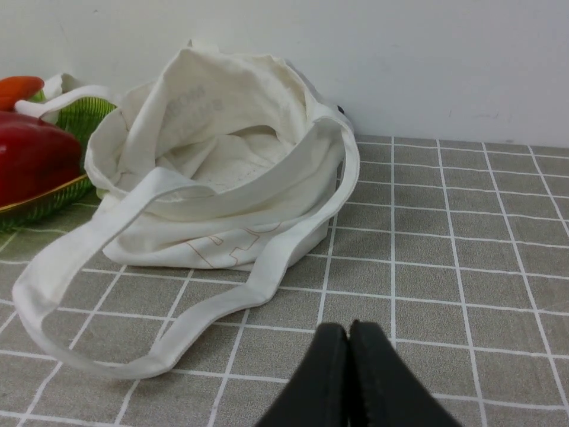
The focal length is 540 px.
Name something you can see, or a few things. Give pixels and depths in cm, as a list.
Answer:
- bag (219, 177): 47.3 cm

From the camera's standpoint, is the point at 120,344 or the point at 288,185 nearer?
the point at 120,344

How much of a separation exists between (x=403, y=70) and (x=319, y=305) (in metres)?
0.294

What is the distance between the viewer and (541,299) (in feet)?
1.191

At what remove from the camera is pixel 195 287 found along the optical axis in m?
0.362

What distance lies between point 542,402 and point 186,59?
369 millimetres

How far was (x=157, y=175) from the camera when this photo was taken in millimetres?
304

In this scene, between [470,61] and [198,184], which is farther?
[470,61]

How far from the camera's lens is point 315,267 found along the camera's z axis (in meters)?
0.381

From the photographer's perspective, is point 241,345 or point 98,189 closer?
point 241,345

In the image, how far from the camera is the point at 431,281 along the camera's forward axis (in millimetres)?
375

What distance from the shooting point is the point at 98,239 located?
27.2cm

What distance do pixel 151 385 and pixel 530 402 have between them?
0.209 m

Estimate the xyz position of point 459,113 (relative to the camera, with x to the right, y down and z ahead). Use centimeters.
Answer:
(18.4, -10.5, 55.8)

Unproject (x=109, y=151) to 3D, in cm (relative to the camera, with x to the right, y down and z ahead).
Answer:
(-12.8, -4.5, 40.5)

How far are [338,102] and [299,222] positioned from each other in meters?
0.224

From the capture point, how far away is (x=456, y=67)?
0.528m

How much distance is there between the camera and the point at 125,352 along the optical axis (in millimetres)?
314
